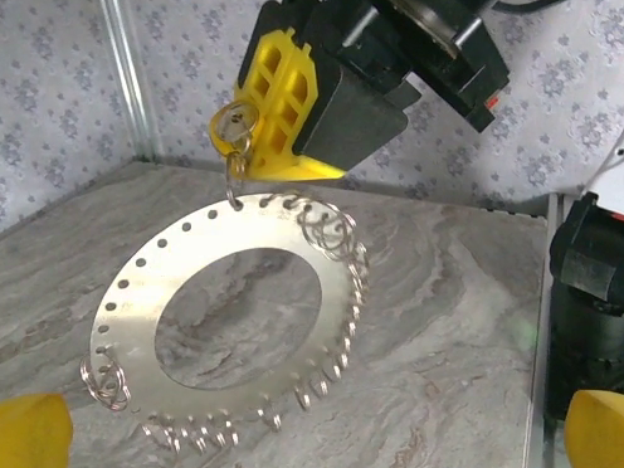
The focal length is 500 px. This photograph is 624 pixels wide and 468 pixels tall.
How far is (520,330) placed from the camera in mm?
479

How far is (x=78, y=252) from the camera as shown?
65.6 cm

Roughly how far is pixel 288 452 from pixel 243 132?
284 millimetres

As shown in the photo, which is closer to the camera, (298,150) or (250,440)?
(298,150)

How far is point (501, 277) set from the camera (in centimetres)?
55.0

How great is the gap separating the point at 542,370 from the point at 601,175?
0.584ft

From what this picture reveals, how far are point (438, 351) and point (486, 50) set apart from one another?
0.36 metres

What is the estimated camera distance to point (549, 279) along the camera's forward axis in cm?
54.3

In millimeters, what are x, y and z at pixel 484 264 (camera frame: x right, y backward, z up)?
(200, -573, -36)

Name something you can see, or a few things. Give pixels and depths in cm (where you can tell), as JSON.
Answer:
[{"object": "keyring", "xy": [126, 317]}, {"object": "keys", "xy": [232, 132], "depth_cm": 19.0}]

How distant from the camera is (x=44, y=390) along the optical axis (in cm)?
45.2

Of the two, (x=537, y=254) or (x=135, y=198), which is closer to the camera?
(x=537, y=254)

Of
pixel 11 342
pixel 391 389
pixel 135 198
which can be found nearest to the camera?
pixel 391 389

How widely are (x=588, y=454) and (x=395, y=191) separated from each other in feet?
2.44

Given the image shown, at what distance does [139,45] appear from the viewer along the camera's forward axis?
878 mm

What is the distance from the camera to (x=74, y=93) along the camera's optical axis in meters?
0.82

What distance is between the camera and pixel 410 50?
17.3cm

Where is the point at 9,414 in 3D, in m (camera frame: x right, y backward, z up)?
(-0.050, -0.080, -0.030)
